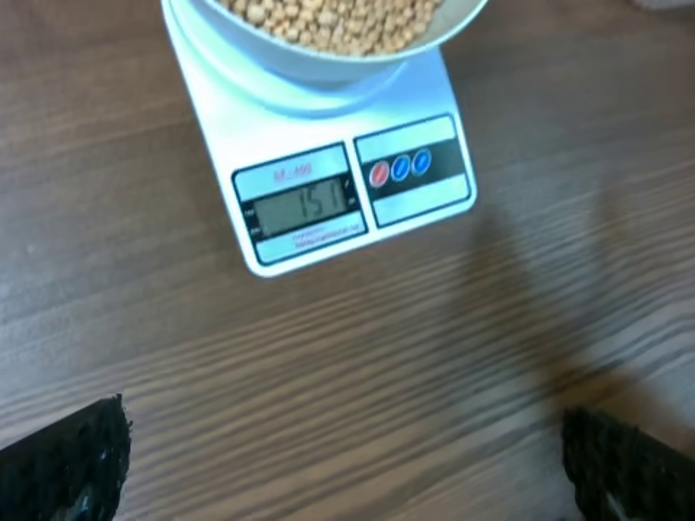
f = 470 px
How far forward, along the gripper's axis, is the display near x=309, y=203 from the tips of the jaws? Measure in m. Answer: The fingertips would draw level with the display near x=309, y=203 after a forward move of 0.187 meters.
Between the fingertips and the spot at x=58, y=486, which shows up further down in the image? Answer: In the image, the spot at x=58, y=486 appears further down.
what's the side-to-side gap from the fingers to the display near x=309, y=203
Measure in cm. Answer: The horizontal offset in the image from the tool tip to the display near x=309, y=203 is 2.8 centimeters to the left.
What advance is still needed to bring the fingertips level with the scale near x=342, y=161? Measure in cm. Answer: Moving straight along its axis, the tool tip reaches the level of the scale near x=342, y=161 after 20.2 centimeters.
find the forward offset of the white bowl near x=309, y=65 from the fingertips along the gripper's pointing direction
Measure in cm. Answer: In the gripper's forward direction, the gap from the tips to the white bowl near x=309, y=65 measures 14.5 centimeters.
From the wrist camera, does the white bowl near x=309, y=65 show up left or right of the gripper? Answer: To line up with the white bowl near x=309, y=65, the gripper must shift left.
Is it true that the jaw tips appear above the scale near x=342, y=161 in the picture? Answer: No.
